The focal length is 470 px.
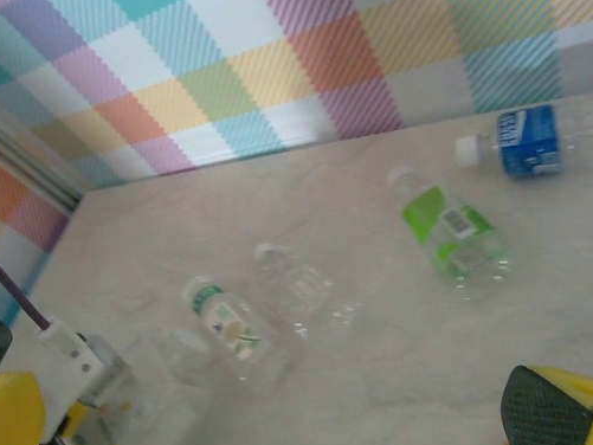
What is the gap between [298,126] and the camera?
649 millimetres

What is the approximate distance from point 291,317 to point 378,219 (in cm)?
14.8

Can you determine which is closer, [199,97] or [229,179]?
[199,97]

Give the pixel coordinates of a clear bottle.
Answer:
(301, 288)

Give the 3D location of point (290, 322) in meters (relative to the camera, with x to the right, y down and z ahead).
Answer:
(-0.007, 0.108, 0.507)

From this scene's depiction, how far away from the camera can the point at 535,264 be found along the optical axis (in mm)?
428

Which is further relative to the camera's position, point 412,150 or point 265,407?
point 412,150

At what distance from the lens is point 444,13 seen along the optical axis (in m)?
0.48

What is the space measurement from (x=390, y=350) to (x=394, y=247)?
0.374 feet

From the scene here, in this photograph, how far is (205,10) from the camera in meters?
0.53

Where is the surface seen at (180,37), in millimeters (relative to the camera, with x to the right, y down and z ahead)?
(-144, -229, 563)

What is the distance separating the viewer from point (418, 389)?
1.339 feet

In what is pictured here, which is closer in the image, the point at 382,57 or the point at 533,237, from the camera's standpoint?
the point at 533,237

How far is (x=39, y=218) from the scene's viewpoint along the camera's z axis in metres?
0.89

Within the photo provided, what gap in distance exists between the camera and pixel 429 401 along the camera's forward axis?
0.40m

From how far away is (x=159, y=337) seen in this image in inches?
22.88

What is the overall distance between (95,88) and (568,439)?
0.72 metres

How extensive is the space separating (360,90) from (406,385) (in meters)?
0.35

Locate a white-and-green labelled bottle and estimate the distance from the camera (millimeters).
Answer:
[230,329], 461 millimeters
